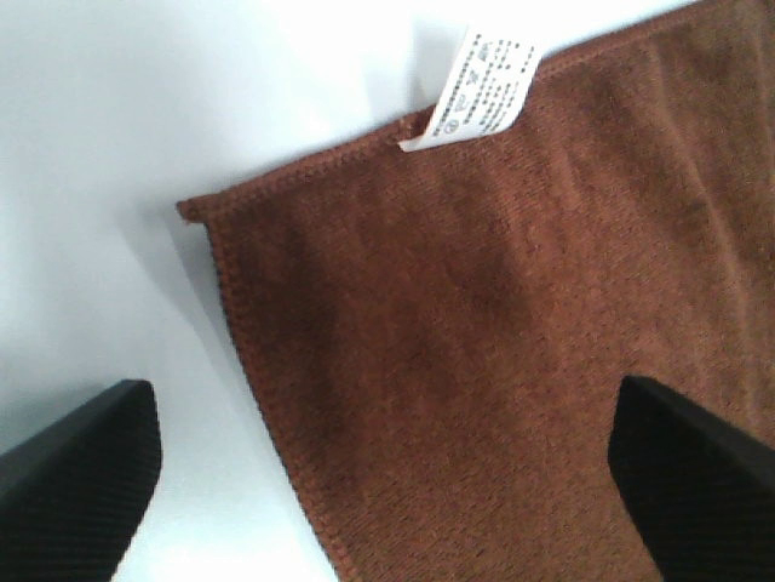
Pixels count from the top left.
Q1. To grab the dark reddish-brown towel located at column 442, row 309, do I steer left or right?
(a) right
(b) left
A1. a

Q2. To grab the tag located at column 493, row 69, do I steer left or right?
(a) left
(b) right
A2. b

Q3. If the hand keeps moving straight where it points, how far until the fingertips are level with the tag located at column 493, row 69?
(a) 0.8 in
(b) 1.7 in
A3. b

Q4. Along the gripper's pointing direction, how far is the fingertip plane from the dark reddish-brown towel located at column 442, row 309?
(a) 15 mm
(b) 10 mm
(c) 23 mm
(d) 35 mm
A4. d

